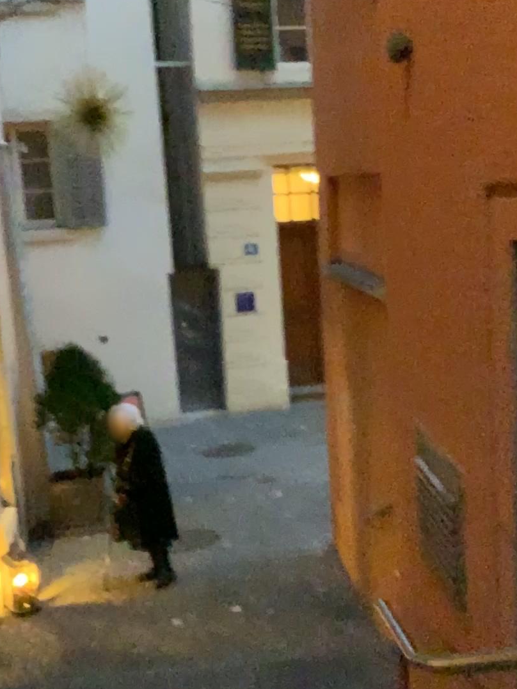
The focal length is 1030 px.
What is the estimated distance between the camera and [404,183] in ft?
8.48

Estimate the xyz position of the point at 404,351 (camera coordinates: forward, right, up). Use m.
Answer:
(2.77, 0.40, -0.02)

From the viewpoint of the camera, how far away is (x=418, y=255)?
2.54 m

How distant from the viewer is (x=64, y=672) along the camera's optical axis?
4.80 meters

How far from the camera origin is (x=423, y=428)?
264cm

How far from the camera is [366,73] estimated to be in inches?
121

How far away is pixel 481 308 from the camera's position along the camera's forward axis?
2157mm

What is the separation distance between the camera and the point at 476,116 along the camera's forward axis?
207 cm

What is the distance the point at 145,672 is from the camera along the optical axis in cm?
473

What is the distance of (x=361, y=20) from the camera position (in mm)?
3108
